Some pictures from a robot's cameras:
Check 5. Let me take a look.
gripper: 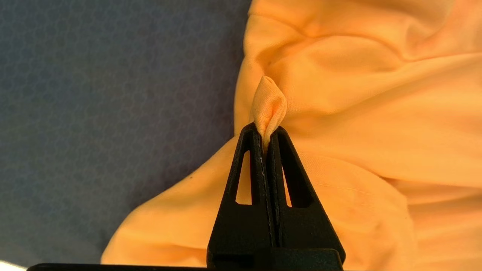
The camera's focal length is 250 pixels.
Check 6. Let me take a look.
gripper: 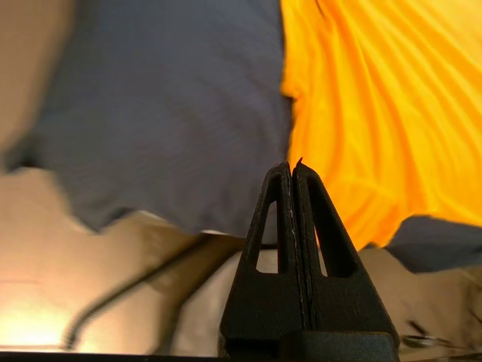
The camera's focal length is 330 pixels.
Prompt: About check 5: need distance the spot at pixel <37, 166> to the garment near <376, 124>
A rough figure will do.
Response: 9 inches.

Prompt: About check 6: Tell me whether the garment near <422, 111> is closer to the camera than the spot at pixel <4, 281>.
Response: Yes.

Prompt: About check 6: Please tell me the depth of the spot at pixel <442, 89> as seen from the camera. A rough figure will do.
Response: 18 inches.

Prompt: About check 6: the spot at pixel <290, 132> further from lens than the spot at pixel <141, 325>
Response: No.

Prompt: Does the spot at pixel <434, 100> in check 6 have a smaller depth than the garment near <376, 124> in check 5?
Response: No.

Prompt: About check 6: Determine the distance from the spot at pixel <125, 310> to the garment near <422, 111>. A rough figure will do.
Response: 34 inches.

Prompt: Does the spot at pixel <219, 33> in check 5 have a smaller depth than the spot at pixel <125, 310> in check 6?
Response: Yes.

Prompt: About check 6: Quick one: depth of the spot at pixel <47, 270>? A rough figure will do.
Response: 34 inches.

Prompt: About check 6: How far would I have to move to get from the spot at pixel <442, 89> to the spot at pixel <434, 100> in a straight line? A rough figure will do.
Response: 1 inch.

